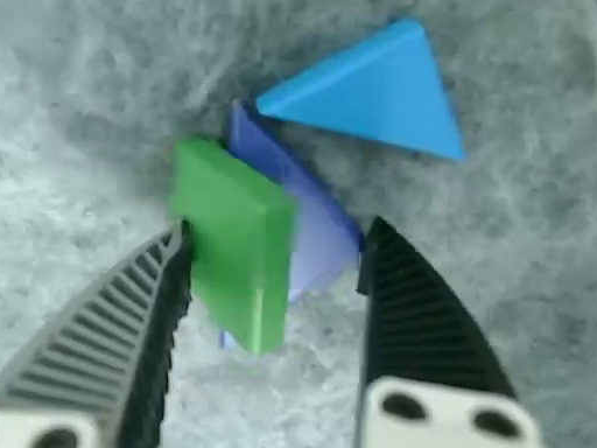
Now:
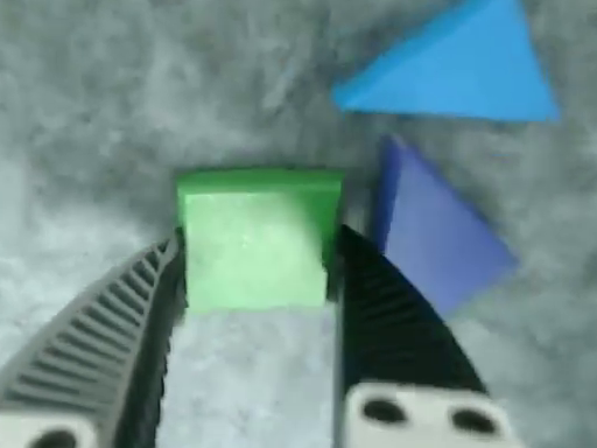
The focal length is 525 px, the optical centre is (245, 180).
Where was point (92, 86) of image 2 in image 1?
[27, 60]
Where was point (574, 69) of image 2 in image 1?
[485, 114]
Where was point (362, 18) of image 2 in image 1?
[287, 35]
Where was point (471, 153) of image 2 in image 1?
[384, 180]
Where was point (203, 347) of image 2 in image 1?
hidden
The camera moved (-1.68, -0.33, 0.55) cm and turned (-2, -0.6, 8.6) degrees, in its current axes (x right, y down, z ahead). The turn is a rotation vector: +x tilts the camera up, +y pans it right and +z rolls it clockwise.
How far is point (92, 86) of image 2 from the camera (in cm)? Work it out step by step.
In image 1: (27, 60)
Lens distortion: small
With the camera's turn undone = (27, 60) rotated by (2, 0.6, -8.6) degrees = (15, 75)
Shift in x = 15 - 92 = -77 px
Pixels from centre = 15 - 245 = -230 px
Depth = (focal length × move right - pixels from centre × move ahead) / shift = (525 × (-1.68) - (-230) × 0.55) / (-77) = (-882 - (-126.5)) / (-77) = -755.5 / (-77) = 9.8 cm
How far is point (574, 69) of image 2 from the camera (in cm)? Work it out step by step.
In image 1: (485, 114)
Lens distortion: small
With the camera's turn undone = (485, 114) rotated by (2, 0.6, -8.6) degrees = (479, 59)
Shift in x = 479 - 574 = -95 px
Pixels from centre = 479 - 245 = 234 px
Depth = (focal length × move right - pixels from centre × move ahead) / shift = (525 × (-1.68) - 234 × 0.55) / (-95) = (-882 - 128.7) / (-95) = -1010.7 / (-95) = 10.6 cm
